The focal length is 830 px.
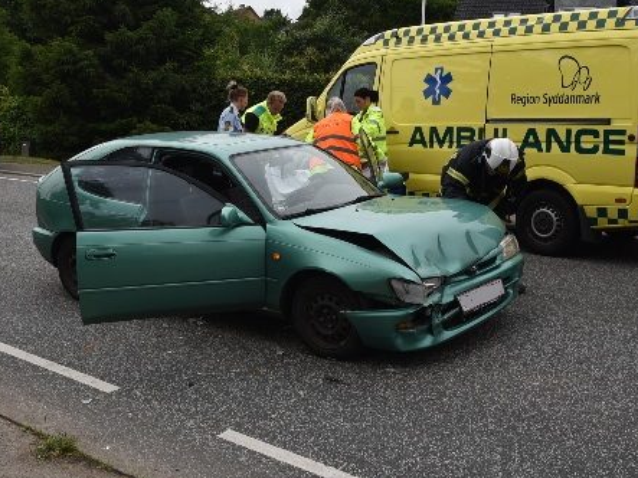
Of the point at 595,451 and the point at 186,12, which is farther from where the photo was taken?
the point at 186,12

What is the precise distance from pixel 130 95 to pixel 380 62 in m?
12.7

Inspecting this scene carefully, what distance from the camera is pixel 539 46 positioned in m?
8.33

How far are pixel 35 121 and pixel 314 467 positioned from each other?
68.8 ft

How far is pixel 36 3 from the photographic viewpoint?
885 inches

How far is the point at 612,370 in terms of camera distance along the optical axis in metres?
5.16

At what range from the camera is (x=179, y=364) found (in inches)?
214

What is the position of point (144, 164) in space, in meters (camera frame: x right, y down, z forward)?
(-1.23, -0.52, 5.82)

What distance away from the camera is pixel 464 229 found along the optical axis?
220 inches

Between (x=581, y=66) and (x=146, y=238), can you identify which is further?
(x=581, y=66)

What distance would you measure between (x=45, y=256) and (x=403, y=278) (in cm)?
371

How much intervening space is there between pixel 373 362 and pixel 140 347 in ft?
5.44

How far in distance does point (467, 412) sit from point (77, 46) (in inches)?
732

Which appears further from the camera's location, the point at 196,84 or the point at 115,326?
the point at 196,84

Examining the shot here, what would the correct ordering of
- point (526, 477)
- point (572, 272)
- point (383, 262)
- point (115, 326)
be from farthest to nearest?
point (572, 272) → point (115, 326) → point (383, 262) → point (526, 477)

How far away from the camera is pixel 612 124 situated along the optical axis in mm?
7905

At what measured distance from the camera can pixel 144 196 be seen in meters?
5.72

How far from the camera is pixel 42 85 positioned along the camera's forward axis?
22.4 m

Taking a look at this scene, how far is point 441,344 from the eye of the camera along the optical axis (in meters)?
5.54

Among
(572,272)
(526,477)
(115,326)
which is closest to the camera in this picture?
(526,477)

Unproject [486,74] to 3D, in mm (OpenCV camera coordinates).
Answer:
(1777, -1755, 8784)

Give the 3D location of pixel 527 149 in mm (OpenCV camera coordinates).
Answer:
(2145, -926, 8511)

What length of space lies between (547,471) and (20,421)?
2752 mm
